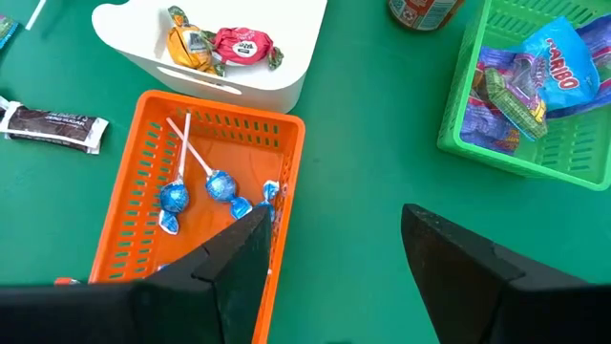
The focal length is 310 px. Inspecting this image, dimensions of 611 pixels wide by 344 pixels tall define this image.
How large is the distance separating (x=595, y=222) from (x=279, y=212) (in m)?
0.28

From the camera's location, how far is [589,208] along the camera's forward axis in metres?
0.27

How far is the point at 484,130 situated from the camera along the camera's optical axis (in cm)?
24.3

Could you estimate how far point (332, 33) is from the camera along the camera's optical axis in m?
0.28

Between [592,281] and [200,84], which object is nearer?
[200,84]

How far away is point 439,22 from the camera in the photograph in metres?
0.27

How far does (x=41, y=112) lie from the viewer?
9.78 inches

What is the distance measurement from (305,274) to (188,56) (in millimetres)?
197

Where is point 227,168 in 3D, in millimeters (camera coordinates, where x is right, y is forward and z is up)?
(-62, 255, 3)

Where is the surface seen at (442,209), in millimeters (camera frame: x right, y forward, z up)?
(118, 264, -32)

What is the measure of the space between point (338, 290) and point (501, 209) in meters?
0.16

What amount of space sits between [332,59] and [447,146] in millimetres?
124

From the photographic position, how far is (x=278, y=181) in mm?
254

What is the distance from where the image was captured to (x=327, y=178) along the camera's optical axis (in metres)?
0.26

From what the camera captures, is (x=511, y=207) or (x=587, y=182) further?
(x=511, y=207)

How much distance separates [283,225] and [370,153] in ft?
0.36

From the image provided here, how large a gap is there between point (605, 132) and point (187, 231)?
1.048ft

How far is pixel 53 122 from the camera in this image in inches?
9.67

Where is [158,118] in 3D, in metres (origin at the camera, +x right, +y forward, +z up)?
(-0.102, 0.218, 0.038)

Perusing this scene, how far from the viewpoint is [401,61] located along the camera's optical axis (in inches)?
11.08

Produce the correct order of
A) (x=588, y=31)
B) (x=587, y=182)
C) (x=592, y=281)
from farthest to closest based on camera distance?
1. (x=592, y=281)
2. (x=588, y=31)
3. (x=587, y=182)

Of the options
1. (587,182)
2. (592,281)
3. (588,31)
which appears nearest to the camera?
(587,182)

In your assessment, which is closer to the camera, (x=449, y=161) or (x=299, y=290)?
(x=299, y=290)
